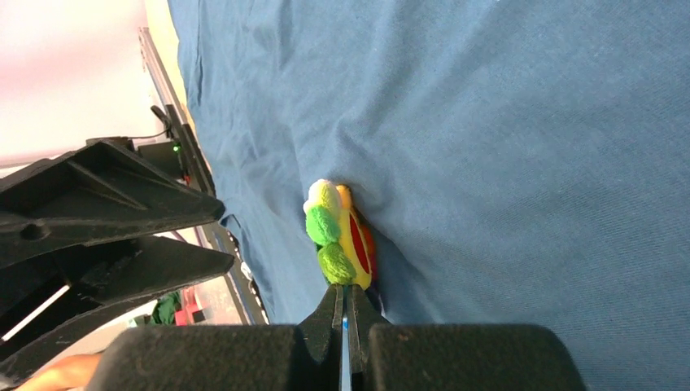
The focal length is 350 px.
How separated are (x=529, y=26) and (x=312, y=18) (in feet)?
0.399

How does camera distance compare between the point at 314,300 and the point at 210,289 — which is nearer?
the point at 314,300

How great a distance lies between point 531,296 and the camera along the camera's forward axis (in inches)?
4.67

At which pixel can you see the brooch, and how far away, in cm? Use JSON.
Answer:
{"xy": [342, 236], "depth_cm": 15.3}

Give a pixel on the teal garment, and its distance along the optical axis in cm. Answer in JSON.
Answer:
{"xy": [529, 163], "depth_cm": 10.7}

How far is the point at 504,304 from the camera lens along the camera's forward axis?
0.129 meters

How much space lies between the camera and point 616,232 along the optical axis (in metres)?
0.093

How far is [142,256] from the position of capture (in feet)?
0.714

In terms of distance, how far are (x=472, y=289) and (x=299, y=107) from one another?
0.143 meters

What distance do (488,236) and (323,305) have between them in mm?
64

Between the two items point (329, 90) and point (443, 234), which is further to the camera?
point (329, 90)

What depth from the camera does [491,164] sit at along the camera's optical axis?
0.390ft

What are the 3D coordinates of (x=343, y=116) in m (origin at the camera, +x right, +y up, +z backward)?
(-0.004, 0.042, -0.179)

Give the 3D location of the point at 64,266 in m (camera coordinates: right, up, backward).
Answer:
(-0.162, -0.038, -0.197)

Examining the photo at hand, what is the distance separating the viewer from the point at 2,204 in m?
0.158

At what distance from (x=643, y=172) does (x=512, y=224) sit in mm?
40

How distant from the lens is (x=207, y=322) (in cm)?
87.9

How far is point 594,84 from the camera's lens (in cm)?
8.8
